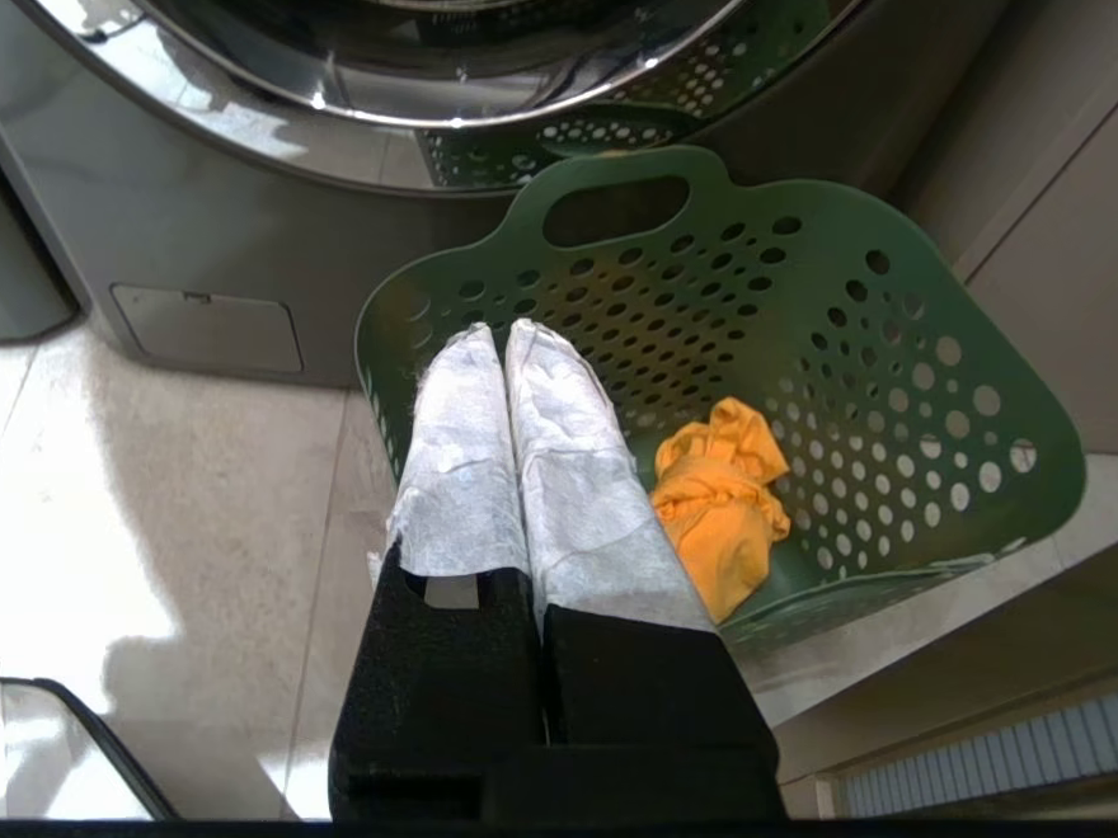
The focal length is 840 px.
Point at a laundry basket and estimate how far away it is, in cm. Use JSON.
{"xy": [825, 304], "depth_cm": 62.6}
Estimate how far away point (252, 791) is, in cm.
64.5
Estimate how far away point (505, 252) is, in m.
0.545
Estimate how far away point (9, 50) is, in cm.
52.4
